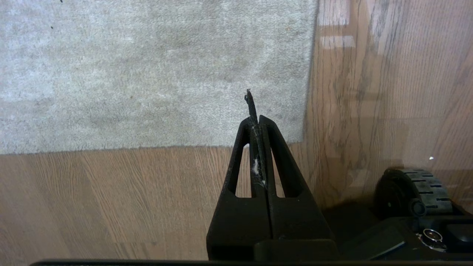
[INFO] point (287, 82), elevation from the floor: 0.7 in
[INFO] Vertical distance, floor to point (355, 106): 0.0 in
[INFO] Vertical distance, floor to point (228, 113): 0.7 in
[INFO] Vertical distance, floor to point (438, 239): 8.1 in
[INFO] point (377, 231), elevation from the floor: 7.3 in
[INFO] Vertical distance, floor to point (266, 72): 0.7 in
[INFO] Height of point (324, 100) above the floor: 0.0 in
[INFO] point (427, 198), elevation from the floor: 4.6 in
